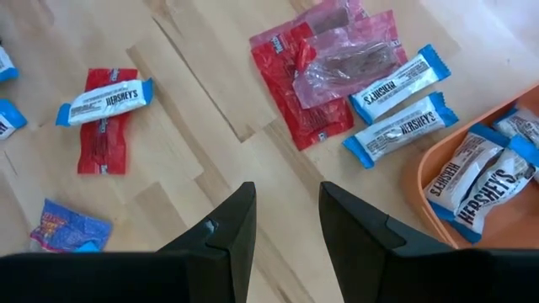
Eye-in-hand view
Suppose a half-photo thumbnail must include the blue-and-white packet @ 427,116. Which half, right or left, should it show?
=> right
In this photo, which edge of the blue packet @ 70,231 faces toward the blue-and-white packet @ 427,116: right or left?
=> right
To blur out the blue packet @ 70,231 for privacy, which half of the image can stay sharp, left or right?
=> right
